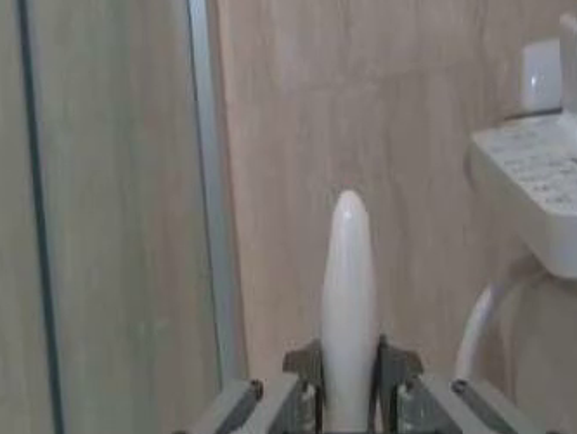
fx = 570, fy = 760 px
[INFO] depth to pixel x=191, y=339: 78 cm.
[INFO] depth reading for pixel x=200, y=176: 78 cm.
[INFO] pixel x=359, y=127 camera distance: 75 cm.
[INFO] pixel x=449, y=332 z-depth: 73 cm.
